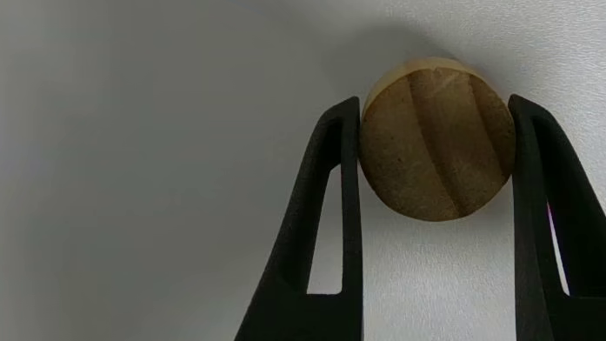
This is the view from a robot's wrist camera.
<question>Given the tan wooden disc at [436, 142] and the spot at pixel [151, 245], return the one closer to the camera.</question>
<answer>The tan wooden disc at [436, 142] is nearer the lens.</answer>
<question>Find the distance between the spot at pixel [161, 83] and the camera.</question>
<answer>Around 6.3 inches.</answer>
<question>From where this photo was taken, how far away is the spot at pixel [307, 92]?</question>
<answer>Its depth is about 6.1 inches.</answer>
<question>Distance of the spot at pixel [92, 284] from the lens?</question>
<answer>Roughly 7.1 inches from the viewpoint.</answer>
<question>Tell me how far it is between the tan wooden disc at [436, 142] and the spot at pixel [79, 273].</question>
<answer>I get 4.7 inches.</answer>
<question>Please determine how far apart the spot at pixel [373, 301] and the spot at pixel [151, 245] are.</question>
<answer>That's roughly 2.6 inches.</answer>
